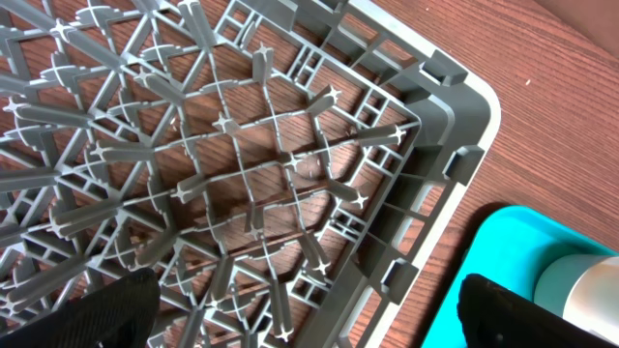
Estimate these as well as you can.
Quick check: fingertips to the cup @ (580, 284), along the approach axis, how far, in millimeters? Around 152 millimeters
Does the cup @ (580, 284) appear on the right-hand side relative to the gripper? Yes
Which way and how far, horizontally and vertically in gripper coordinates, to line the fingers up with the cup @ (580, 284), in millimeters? 261 millimeters to the right, then 154 millimeters down
